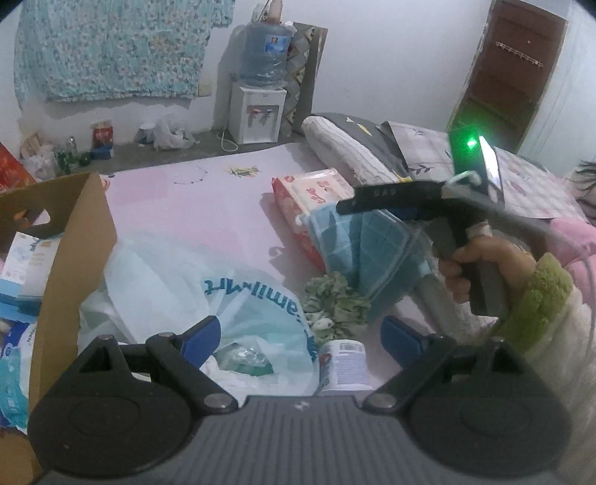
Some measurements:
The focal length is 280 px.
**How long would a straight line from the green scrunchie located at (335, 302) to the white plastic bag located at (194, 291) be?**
approximately 15.5 cm

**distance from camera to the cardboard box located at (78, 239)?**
approximately 21.6 cm

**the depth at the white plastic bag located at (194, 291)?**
approximately 21.4 cm

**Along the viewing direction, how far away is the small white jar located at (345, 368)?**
approximately 23.7 cm

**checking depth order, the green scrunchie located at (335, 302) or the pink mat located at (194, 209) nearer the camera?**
the green scrunchie

